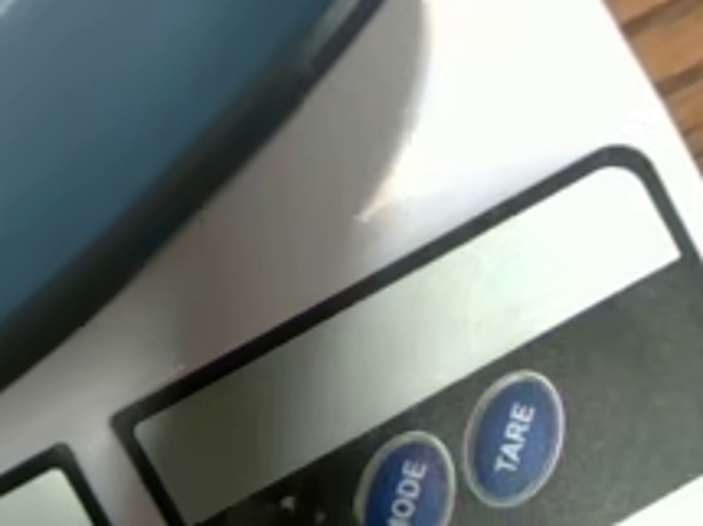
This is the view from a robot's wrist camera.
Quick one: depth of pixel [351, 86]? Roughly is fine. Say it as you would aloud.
One hundred twenty-two millimetres.

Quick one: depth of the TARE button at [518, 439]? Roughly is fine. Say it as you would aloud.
One hundred twenty-six millimetres.

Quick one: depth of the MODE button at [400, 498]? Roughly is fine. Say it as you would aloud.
One hundred twenty-five millimetres.

